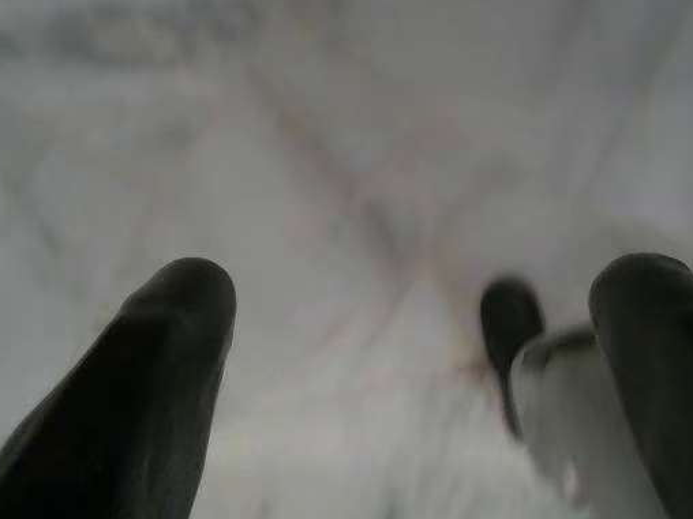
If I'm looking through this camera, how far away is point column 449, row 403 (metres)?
0.614
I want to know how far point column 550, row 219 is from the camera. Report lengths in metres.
0.589
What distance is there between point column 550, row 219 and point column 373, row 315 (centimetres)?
21.9
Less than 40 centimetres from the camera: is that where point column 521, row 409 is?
Yes
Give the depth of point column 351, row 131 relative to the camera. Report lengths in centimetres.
60.9
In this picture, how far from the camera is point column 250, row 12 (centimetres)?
61.5
